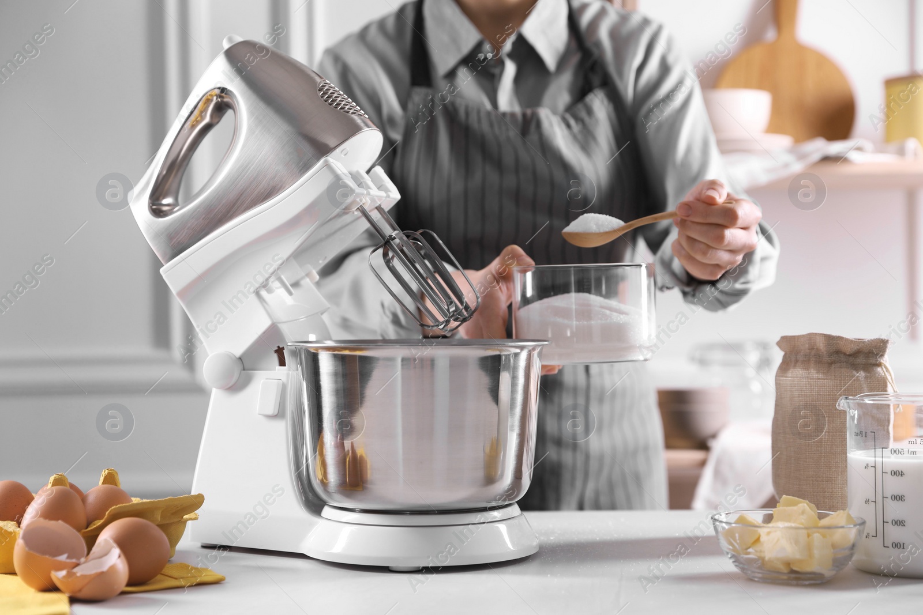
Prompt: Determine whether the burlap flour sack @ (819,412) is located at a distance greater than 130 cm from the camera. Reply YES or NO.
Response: NO

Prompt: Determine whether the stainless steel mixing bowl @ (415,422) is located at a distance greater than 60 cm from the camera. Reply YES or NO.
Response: YES

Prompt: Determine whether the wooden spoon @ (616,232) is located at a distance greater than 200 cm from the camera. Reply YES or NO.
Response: NO

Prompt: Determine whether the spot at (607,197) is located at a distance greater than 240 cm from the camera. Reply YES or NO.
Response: NO

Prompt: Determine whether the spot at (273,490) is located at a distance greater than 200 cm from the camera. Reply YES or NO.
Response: NO

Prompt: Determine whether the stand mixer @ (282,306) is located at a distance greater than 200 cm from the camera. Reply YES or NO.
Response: NO

